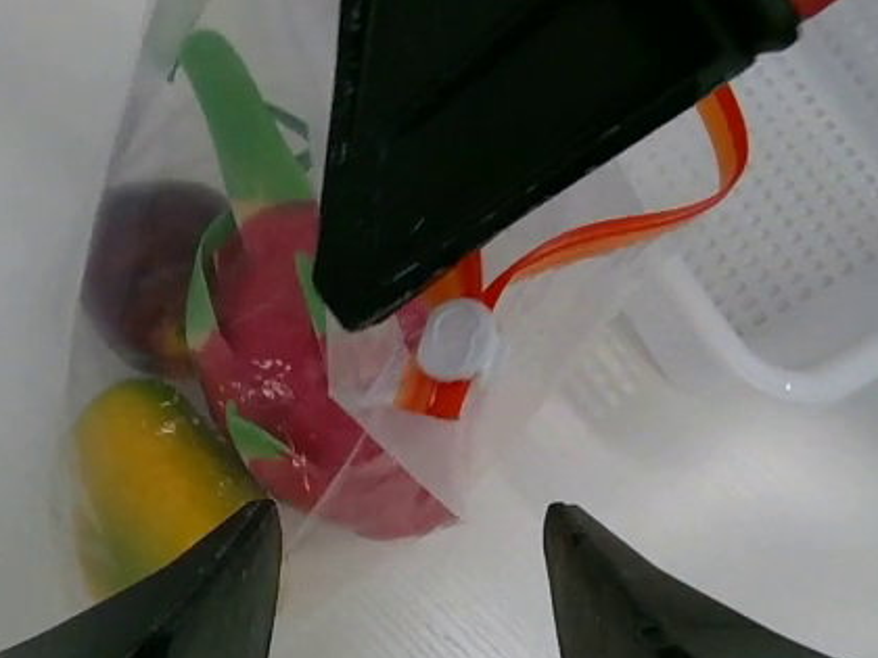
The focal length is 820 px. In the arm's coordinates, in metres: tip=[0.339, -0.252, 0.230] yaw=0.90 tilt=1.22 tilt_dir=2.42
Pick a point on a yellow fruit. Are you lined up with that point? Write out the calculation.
Yellow fruit: pixel (164, 479)
Spot straight below the gripper: (361, 637)
Gap right in the image ≈ -0.076 m
Gap up in the image ≈ 0.047 m
Image right, in the arm's axes = (cos(yaw), sin(yaw)) = (cos(0.90), sin(0.90)) = (0.622, 0.783)
Image up, in the arm's axes = (-sin(yaw), cos(yaw)) = (-0.783, 0.622)
Move = gap right × image right + gap up × image up = -0.076 × (0.622, 0.783) + 0.047 × (-0.783, 0.622) = (-0.084, -0.030) m
Target = tip + move = (0.339, -0.252) + (-0.084, -0.030) = (0.255, -0.282) m
Distance to move = √((-0.084)² + (-0.030)²) = 0.089 m
Lined up (within 0.02 m)? 0.089 ≥ 0.02, so no
